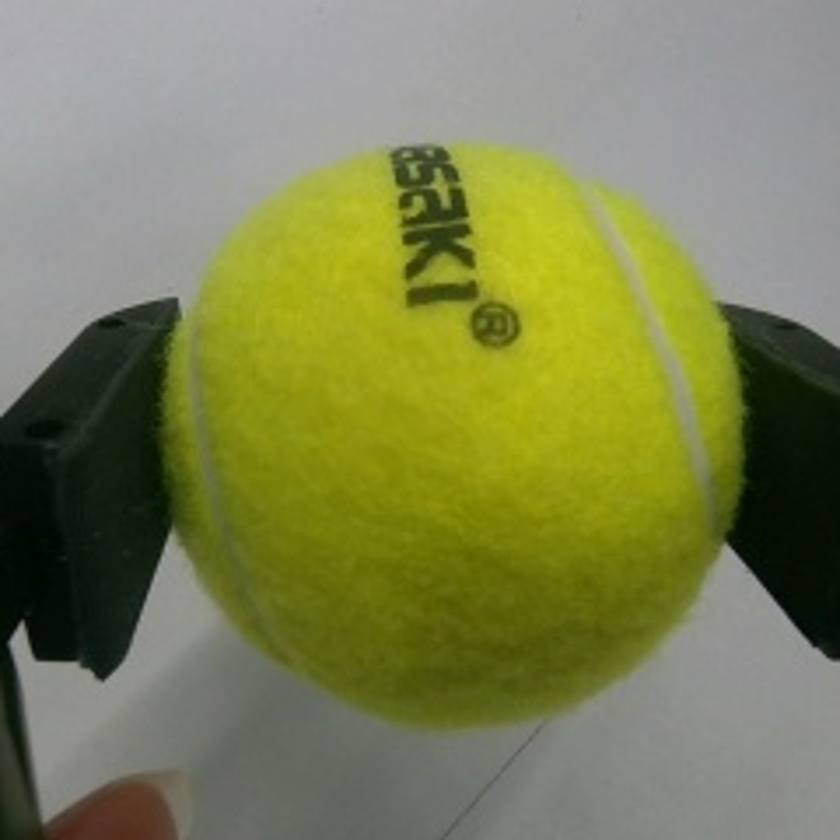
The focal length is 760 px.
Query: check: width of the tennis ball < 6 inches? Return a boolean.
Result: true
